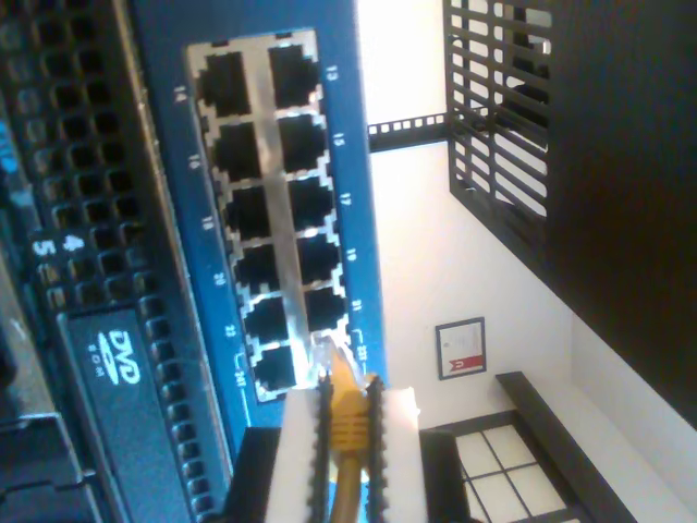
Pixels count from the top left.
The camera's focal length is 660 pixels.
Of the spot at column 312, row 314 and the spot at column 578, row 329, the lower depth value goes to the spot at column 312, row 314.
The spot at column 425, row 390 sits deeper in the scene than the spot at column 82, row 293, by 543 cm.
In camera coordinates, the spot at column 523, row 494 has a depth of 480 cm.
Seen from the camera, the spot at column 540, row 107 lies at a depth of 41 cm.
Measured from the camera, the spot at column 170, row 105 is 13 cm away.
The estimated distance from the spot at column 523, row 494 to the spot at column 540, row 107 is 486 cm.
